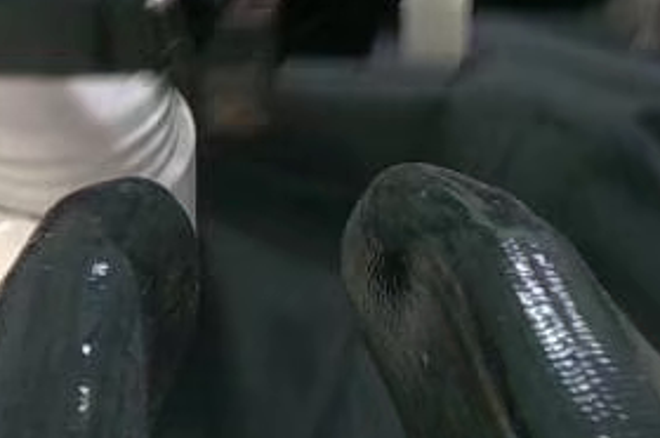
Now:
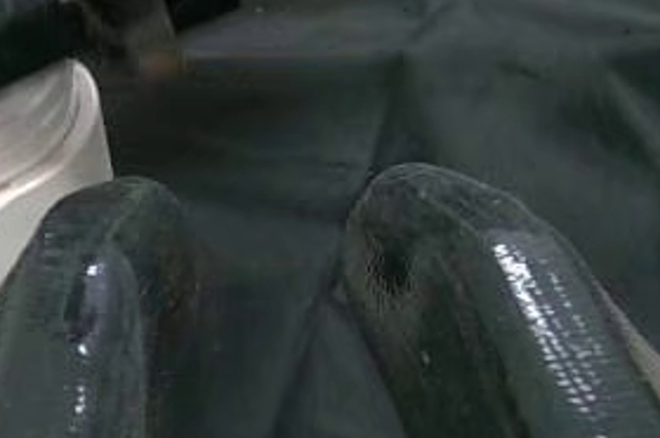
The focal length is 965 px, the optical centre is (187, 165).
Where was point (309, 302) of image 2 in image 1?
[346, 337]
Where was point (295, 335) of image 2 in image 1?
[331, 368]
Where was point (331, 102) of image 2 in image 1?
[369, 144]
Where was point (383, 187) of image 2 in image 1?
on the gripper
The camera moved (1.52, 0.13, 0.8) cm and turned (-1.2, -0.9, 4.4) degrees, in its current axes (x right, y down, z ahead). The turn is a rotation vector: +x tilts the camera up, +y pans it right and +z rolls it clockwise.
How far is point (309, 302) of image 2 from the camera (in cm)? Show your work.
In image 1: (346, 337)
Lens distortion: small
Without the rotation = (346, 337) rotated by (1.2, 0.9, -4.4) degrees = (373, 303)
Shift in x = 373 − 309 = 64 px
Pixels from centre = 373 − 187 = 186 px
Depth = (focal length × move right − pixels from centre × move ahead) / shift = (965 × 1.52 − 186 × 0.8) / 64 = (1466.8 − 148.8) / 64 = 1318 / 64 = 20.6 cm
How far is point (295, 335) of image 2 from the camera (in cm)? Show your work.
In image 1: (331, 368)
Lens distortion: small
Without the rotation = (331, 368) rotated by (1.2, 0.9, -4.4) degrees = (360, 335)
Shift in x = 360 − 295 = 65 px
Pixels from centre = 360 − 187 = 173 px
Depth = (focal length × move right − pixels from centre × move ahead) / shift = (965 × 1.52 − 173 × 0.8) / 65 = (1466.8 − 138.4) / 65 = 1328.4 / 65 = 20.4 cm
